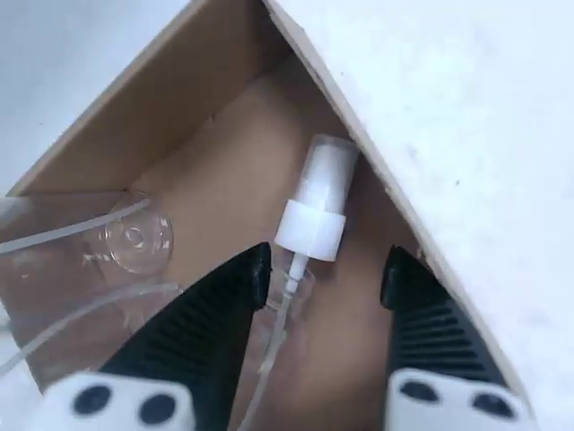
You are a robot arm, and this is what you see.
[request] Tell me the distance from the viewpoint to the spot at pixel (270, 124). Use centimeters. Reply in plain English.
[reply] The spot at pixel (270, 124) lies at roughly 17.5 centimeters from the camera.
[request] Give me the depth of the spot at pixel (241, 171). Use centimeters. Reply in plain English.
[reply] The distance between the lens and the spot at pixel (241, 171) is 18.1 centimeters.
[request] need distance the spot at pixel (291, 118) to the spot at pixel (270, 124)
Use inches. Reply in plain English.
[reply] Measured in 3D, the distance from the spot at pixel (291, 118) to the spot at pixel (270, 124) is 0.4 inches.
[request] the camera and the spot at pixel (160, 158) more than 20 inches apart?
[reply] No.
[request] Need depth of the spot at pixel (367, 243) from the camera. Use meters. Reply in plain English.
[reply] Seen from the camera, the spot at pixel (367, 243) lies at a depth of 0.164 meters.
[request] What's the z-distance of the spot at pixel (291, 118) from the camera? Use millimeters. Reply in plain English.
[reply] The camera is separated from the spot at pixel (291, 118) by 172 millimeters.
